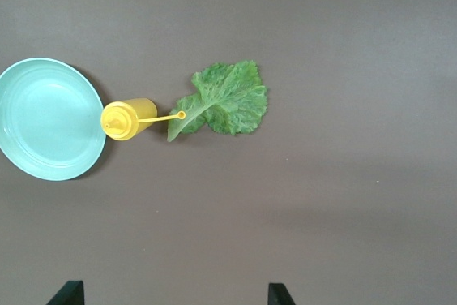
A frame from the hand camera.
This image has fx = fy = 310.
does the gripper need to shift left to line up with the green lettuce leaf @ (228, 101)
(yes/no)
No.

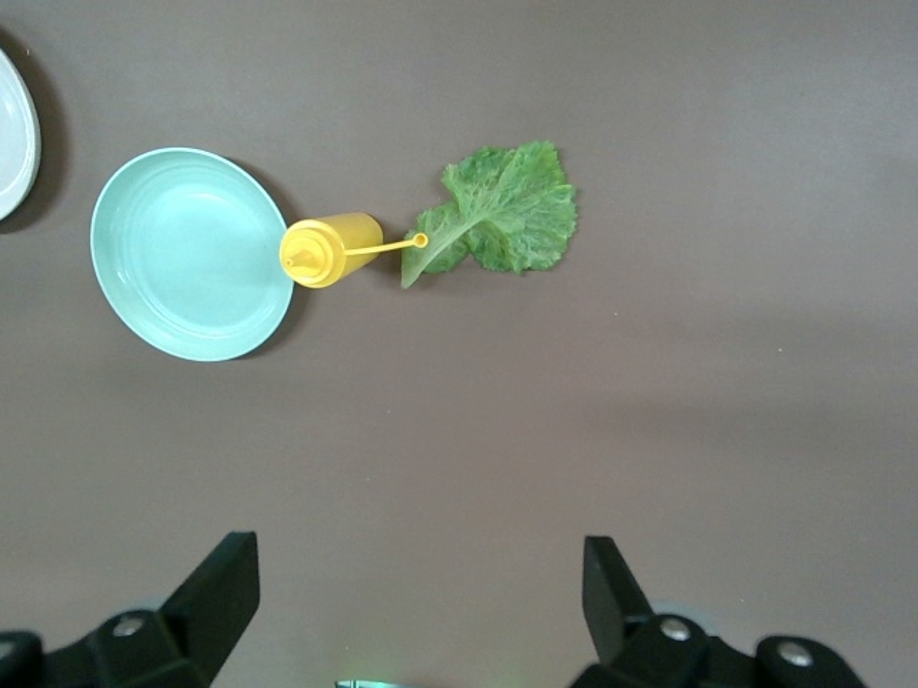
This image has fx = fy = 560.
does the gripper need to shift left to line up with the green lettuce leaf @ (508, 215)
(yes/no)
No.

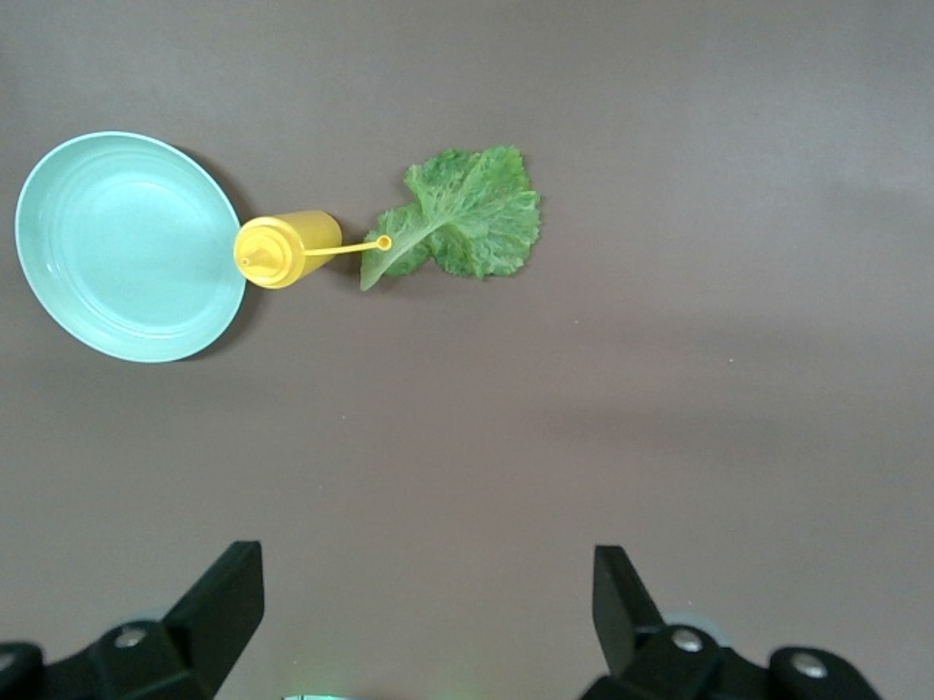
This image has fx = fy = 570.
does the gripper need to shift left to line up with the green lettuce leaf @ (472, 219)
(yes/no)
No.

